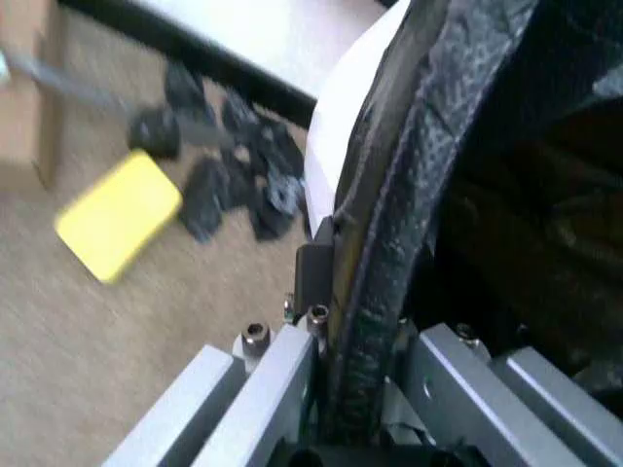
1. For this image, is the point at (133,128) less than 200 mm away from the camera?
Nope
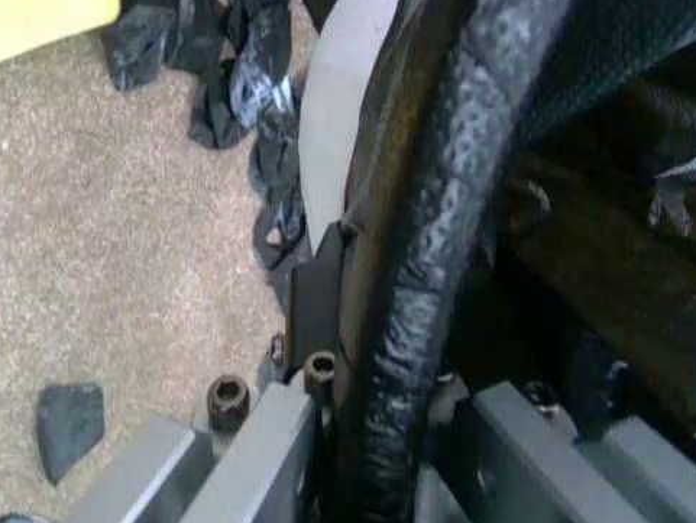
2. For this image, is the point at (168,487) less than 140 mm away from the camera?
Yep
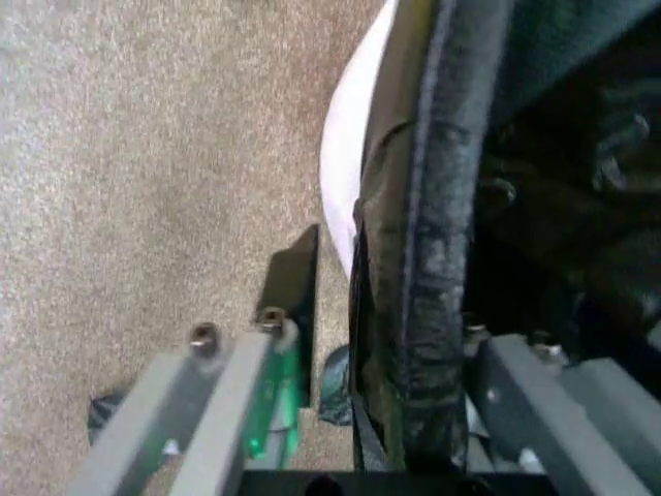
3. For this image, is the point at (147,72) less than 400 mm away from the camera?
Yep
